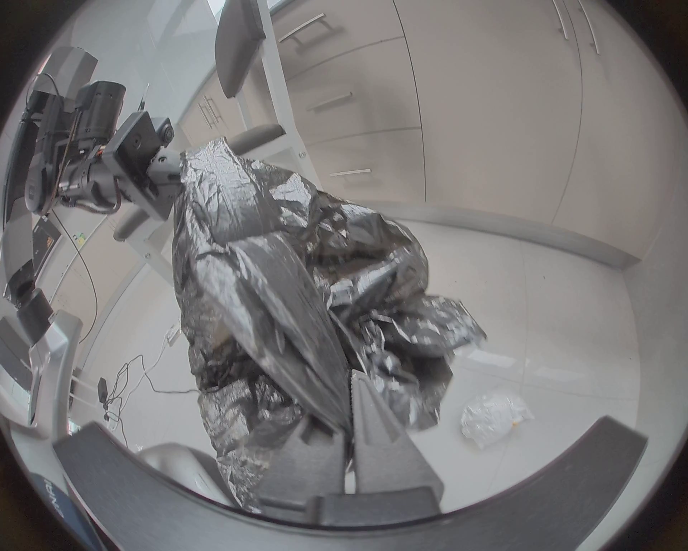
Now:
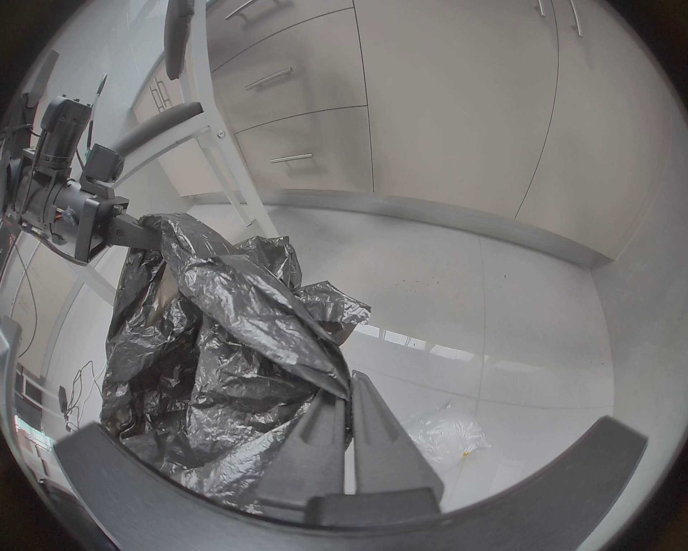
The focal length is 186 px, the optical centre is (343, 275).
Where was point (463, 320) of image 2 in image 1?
[508, 316]
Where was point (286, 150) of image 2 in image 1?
[344, 165]
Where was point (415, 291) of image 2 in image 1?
[467, 291]
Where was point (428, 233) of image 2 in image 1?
[474, 238]
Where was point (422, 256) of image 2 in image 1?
[470, 260]
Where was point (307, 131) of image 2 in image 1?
[365, 149]
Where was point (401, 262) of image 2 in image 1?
[453, 265]
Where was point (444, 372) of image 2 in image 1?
[493, 361]
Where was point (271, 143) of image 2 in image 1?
[329, 158]
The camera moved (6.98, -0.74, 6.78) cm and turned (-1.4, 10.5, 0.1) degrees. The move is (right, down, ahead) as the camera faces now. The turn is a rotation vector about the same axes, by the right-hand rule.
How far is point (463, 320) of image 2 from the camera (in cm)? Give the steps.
Same point in image 1: (508, 316)
Lens distortion: too large to triangulate
Depth by eye ≈ 34.4 cm
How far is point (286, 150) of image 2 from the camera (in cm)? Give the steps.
Same point in image 1: (344, 165)
Lens distortion: too large to triangulate
Depth by eye ≈ 46.4 cm
